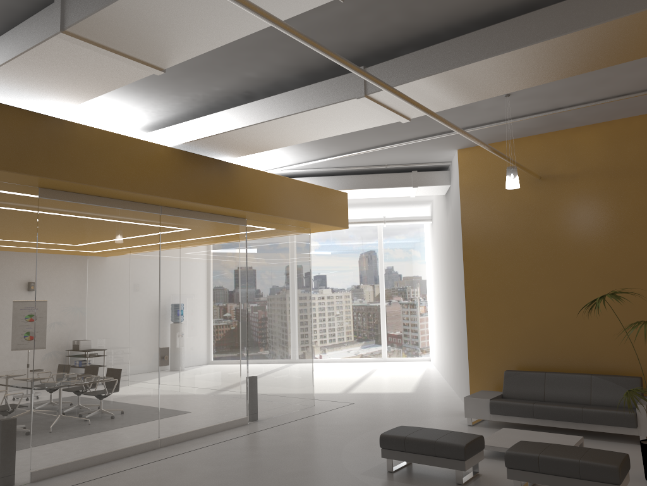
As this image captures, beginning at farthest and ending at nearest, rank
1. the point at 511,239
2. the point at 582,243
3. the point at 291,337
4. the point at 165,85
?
the point at 291,337, the point at 511,239, the point at 582,243, the point at 165,85

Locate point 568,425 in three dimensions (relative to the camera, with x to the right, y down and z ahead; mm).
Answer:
(3302, 2452, 7537)

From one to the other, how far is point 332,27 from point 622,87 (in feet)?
13.4

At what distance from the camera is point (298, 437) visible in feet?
25.9

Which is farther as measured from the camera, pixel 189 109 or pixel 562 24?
pixel 189 109

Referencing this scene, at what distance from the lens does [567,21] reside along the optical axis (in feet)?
15.4

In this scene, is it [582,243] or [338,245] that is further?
[338,245]

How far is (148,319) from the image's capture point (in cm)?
754

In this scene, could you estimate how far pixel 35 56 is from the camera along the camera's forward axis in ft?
16.3

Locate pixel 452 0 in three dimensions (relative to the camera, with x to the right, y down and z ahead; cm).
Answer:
(114, -214, 495)

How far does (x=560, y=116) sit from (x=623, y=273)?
97.4 inches

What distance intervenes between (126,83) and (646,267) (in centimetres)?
731

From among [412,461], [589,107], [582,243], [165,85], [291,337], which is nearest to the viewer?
[412,461]

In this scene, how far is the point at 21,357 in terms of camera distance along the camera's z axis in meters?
6.16

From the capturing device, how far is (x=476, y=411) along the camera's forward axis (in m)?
8.29

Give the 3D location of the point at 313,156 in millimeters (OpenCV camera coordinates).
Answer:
(-188, -1554, 10098)

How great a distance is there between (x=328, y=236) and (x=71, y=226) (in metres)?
11.8

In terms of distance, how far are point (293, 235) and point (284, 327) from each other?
1675 mm

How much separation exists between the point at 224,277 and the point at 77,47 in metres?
4.55

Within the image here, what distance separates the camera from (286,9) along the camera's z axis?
169 inches

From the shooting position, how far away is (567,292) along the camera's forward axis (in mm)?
8637

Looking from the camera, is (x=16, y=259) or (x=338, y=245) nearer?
(x=16, y=259)

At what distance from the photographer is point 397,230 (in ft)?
58.8
